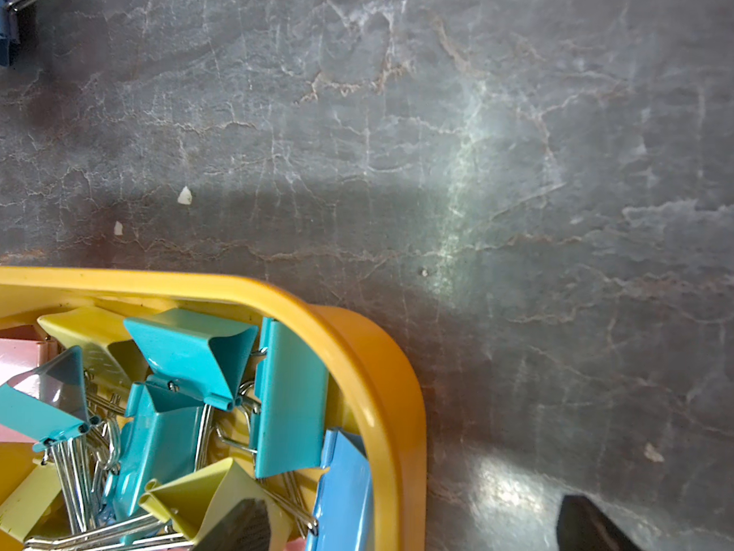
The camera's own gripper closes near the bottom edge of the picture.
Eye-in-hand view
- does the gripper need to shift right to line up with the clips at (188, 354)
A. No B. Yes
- A.
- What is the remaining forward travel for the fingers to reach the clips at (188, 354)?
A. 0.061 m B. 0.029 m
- A.
